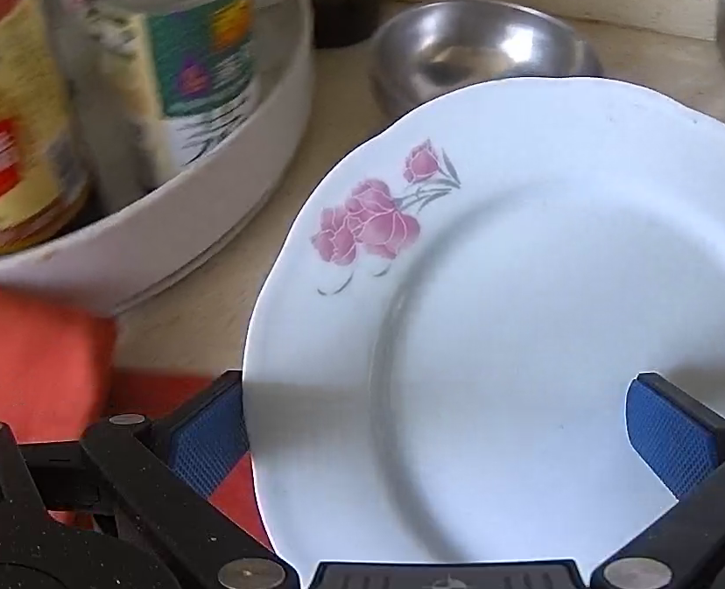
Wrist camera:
Quick one: depth of the spot at 20,315?
a) 15 centimeters b) 10 centimeters c) 21 centimeters d) 7 centimeters
Answer: c
how far away is the spot at 602,211 from the spot at 78,480
a) 14 centimeters b) 27 centimeters
Answer: a
Need depth of the spot at 279,97 from the camera.
a) 27 centimeters b) 52 centimeters
Answer: a
What's the camera depth reading for the spot at 78,480?
a) 20 centimeters b) 9 centimeters c) 4 centimeters
Answer: b
The spot at 602,211 closer than 11 centimeters to the lens?
a) No b) Yes
Answer: a
Pick the nearer of the spot at 286,496 and the spot at 671,185.
a) the spot at 286,496 b) the spot at 671,185
Answer: a
please estimate depth for the spot at 509,357
a) 33 centimeters b) 3 centimeters c) 7 centimeters d) 15 centimeters
Answer: d
What is the distance between the spot at 279,97 and the spot at 286,496, measured point to point?
a) 12 centimeters b) 27 centimeters c) 18 centimeters
Answer: c
